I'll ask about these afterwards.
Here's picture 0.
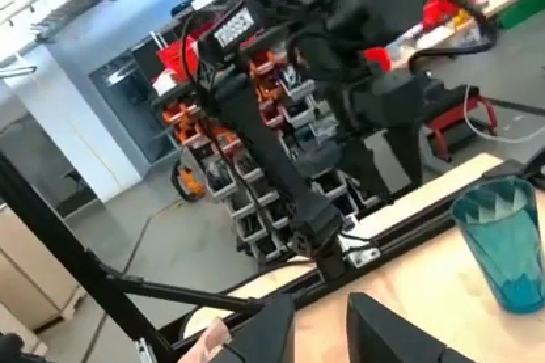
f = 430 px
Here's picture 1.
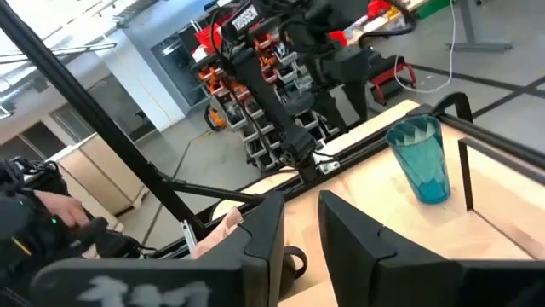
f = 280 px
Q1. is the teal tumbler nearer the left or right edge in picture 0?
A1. right

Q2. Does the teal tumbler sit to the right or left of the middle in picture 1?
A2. right

